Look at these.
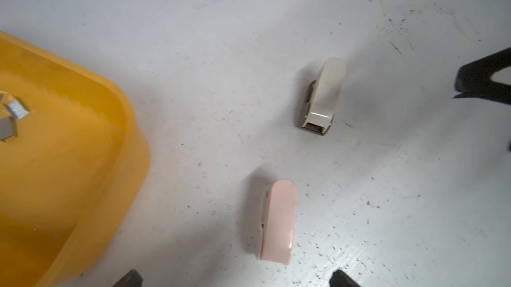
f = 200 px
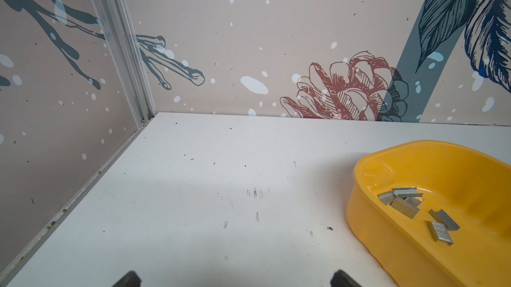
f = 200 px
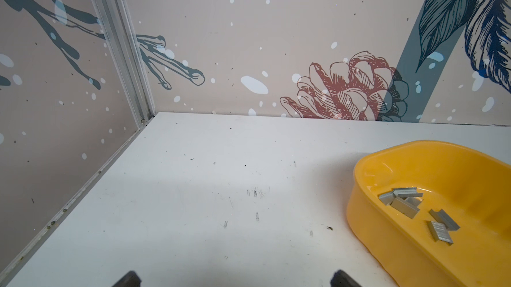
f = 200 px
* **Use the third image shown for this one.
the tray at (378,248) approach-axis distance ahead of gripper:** 7 centimetres
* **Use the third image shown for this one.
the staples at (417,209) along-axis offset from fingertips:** 12 centimetres
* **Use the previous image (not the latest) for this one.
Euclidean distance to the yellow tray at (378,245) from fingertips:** 16 centimetres
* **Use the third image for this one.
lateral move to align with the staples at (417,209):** 21 centimetres right
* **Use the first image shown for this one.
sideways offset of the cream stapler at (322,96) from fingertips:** 9 centimetres right
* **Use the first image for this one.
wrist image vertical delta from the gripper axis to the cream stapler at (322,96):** 6 centimetres up
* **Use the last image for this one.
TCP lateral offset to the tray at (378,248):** 14 centimetres right
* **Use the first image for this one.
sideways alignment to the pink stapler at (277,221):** 4 centimetres right
